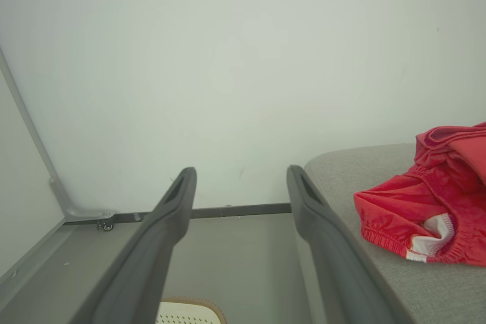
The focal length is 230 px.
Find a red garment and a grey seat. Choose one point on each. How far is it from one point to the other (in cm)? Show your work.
Red garment: at (441, 214), depth ≈ 25.5 cm
Grey seat: at (460, 297), depth ≈ 21.3 cm
Gap in the image plane ≈ 7.6 cm
Depth gap = 25.5 − 21.3 = 4.2 cm
Total distance = √(gap in the image plane² + depth gap²) = √(7.6² + 4.2²) = 8.7 cm
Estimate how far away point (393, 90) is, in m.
0.687
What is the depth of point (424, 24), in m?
0.600
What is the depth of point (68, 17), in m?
0.676
